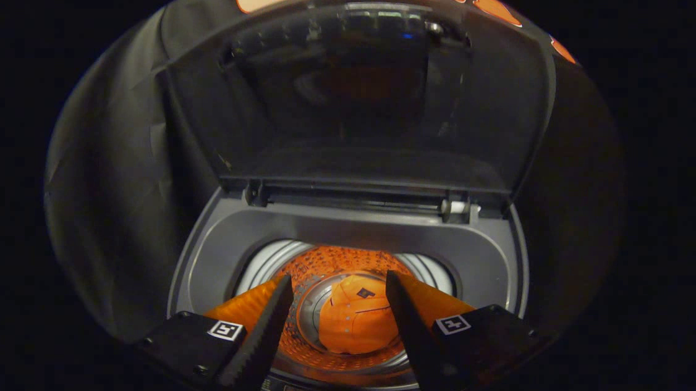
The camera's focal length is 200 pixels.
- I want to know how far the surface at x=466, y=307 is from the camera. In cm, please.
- 8.1 cm
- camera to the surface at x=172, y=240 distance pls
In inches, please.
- 16.6 in
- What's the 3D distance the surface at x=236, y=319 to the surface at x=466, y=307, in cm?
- 12.9 cm
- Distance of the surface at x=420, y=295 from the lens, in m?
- 0.108 m
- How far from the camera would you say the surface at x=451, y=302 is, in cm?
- 9.2 cm
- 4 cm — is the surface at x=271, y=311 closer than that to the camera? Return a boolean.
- False
